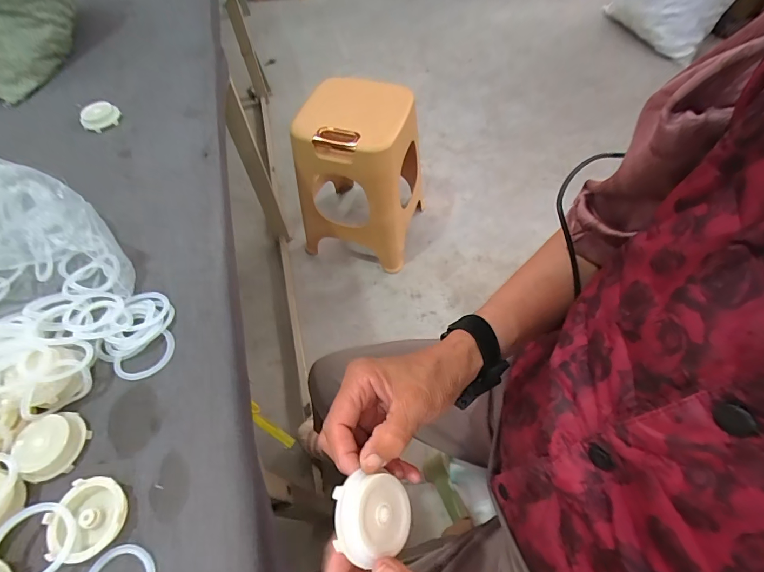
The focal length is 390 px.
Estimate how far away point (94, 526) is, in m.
0.305
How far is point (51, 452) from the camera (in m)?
0.335
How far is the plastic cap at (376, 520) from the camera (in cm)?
25.8
